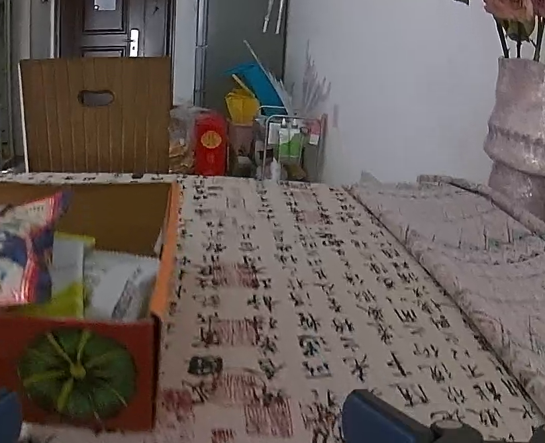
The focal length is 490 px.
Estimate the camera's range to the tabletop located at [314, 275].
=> That's 43.4 centimetres.
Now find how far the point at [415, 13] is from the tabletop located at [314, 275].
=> Around 108.6 centimetres.
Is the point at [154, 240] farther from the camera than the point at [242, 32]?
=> No.
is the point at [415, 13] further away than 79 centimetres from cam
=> Yes.
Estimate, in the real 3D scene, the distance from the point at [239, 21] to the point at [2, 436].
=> Straight line: 311.0 centimetres.
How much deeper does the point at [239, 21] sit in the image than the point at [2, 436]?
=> 282.0 centimetres farther.
